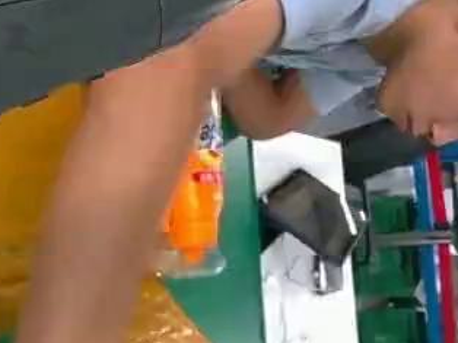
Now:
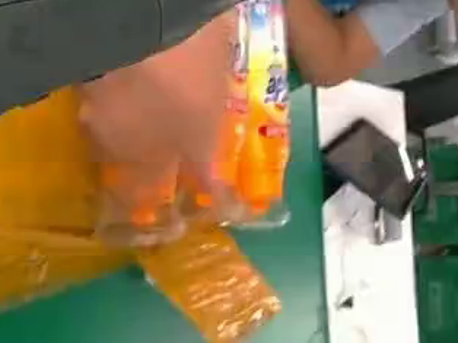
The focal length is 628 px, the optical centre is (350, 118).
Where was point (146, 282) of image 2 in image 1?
hidden
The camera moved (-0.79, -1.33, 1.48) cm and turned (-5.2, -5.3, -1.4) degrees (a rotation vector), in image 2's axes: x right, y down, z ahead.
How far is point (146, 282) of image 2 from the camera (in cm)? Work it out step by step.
Match in image 1: hidden, so can't triangulate
Depth by eye ≈ 53.3 cm
